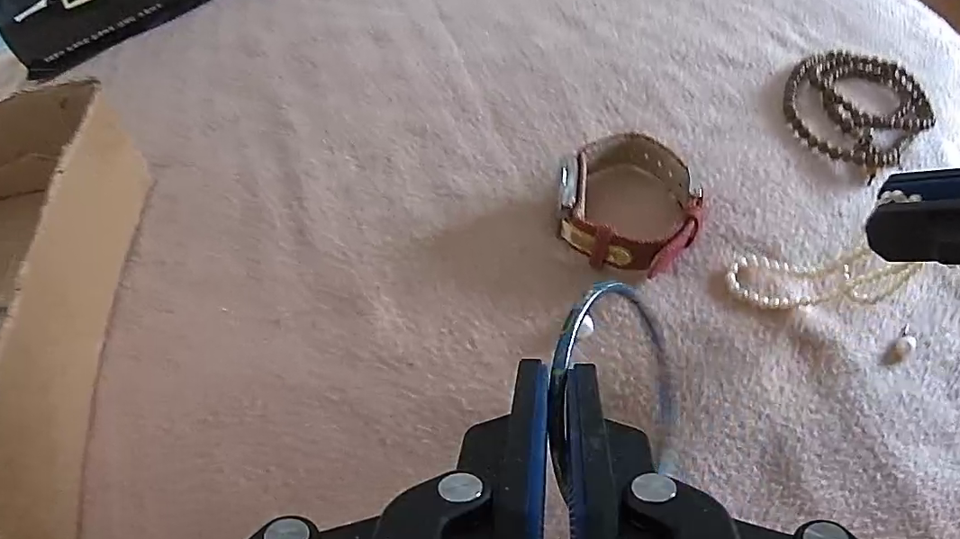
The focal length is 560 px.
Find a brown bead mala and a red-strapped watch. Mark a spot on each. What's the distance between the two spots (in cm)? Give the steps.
Brown bead mala: at (822, 69), depth ≈ 28.8 cm
Red-strapped watch: at (638, 150), depth ≈ 22.7 cm
Difference in the image plane ≈ 13.8 cm
Depth difference = 28.8 - 22.7 = 6.1 cm
Distance = √(difference in the image plane² + depth difference²) = √(13.8² + 6.1²) = 15.1 cm
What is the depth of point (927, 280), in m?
0.209
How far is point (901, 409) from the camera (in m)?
0.172
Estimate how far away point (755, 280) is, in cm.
20.4
